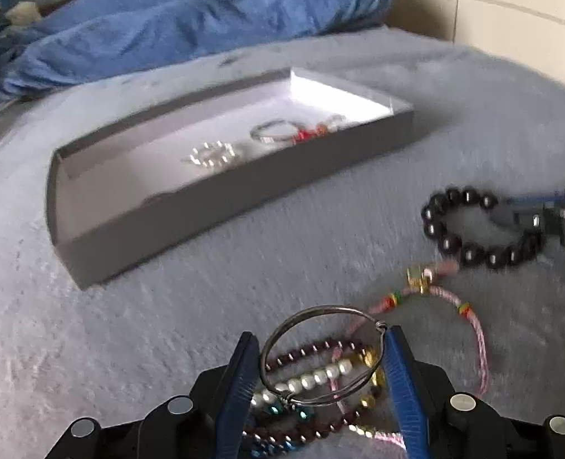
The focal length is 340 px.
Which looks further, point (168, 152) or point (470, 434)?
point (168, 152)

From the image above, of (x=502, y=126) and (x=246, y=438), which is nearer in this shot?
(x=246, y=438)

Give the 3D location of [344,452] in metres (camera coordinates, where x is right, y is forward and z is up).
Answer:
(0.021, 0.106, -0.082)

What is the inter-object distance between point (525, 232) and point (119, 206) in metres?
0.294

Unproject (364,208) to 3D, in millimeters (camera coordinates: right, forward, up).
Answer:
(54, 220, 14)

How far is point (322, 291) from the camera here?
0.169 meters

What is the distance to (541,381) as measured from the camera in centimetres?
10.9

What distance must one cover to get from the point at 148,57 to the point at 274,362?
0.951 metres

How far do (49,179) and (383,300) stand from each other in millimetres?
264

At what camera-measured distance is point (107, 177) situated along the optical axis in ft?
0.954

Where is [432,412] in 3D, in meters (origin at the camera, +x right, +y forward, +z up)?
(0.034, 0.065, -0.042)

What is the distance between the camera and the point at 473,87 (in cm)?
45.3

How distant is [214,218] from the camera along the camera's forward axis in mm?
213

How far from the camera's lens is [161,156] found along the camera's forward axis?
1.015 ft

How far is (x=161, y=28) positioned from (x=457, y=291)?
0.994 metres

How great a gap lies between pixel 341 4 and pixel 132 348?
1.058 m

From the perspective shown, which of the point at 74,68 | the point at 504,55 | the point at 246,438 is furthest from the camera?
the point at 504,55

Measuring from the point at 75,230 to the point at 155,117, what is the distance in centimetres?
16.3

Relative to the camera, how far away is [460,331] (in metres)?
0.140

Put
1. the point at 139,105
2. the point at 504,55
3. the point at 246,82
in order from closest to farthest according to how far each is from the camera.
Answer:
1. the point at 246,82
2. the point at 139,105
3. the point at 504,55

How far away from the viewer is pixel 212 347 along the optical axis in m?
0.149

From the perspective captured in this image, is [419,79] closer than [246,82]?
No

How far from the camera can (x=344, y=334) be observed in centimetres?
14.8
